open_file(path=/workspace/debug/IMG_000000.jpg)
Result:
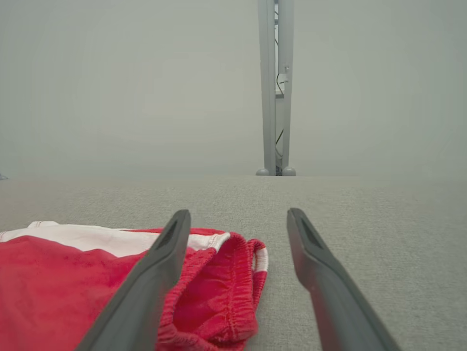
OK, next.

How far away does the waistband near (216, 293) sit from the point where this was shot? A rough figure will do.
I'd say 7 in.
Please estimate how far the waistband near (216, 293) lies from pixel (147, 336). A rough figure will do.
It's about 5 in.
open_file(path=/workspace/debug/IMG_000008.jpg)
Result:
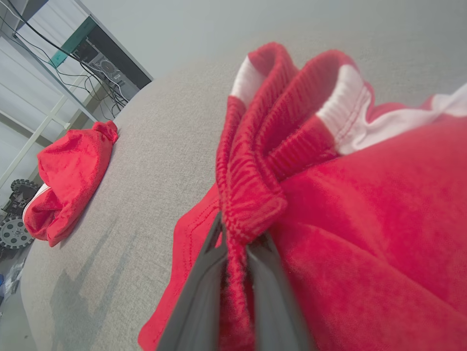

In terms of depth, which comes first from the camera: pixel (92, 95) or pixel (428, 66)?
Pixel (428, 66) is closer.
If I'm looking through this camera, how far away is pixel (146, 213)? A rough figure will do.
9 in.
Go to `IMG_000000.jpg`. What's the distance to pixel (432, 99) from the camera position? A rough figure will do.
Maybe 22 in.
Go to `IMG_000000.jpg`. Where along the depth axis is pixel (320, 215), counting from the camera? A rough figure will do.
The depth is 11 in.
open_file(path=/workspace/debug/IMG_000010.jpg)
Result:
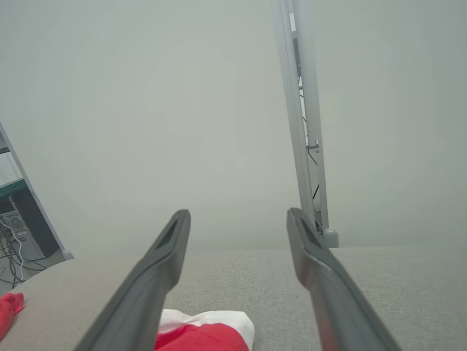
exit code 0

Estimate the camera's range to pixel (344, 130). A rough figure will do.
About 24 in from the camera.
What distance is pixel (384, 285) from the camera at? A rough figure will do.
Around 12 in.
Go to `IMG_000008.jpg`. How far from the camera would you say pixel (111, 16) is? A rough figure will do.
Depth: 31 in.
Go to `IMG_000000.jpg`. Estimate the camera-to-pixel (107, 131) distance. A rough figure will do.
About 29 in.
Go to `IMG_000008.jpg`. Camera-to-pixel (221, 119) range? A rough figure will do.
9 in from the camera.
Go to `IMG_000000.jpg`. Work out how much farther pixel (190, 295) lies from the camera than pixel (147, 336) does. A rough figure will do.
Looks like 5 in.
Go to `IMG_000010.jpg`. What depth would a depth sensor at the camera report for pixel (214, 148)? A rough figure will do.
27 in.
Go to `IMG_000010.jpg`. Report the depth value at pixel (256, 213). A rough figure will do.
It's roughly 28 in from the lens.
